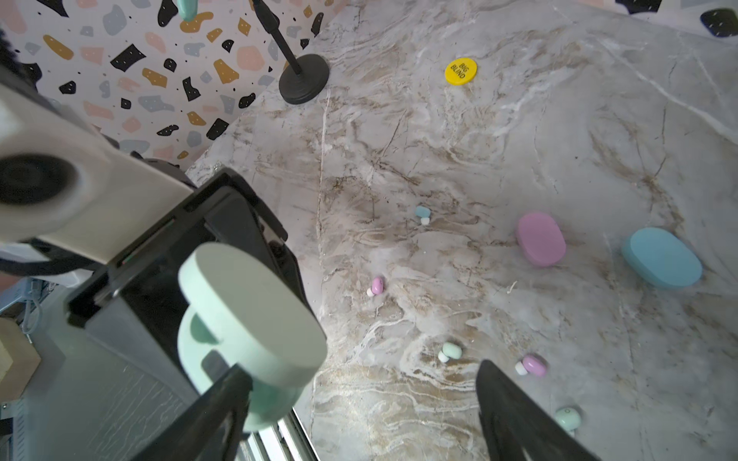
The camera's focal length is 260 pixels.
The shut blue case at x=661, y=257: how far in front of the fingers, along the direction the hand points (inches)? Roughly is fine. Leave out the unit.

6

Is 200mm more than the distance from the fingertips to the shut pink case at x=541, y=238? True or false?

false

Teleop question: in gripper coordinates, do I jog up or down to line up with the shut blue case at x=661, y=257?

down

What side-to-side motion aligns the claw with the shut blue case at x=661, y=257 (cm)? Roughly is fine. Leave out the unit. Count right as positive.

30

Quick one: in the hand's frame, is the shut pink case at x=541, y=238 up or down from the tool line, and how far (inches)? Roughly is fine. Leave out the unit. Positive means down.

2

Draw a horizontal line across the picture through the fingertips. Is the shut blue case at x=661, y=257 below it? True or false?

false

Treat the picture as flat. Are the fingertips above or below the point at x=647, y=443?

above

